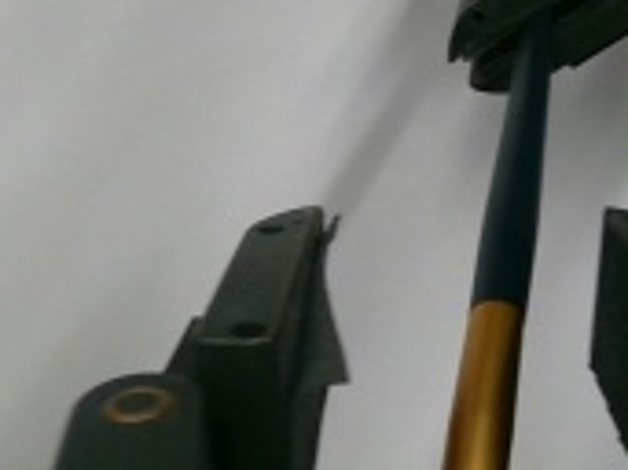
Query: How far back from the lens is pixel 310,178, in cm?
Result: Looks like 20.0 cm.
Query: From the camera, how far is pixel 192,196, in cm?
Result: Depth: 19.9 cm.
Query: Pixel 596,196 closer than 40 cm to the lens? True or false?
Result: True
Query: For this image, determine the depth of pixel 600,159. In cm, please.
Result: Maybe 20.4 cm.
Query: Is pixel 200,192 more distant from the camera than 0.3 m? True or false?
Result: False
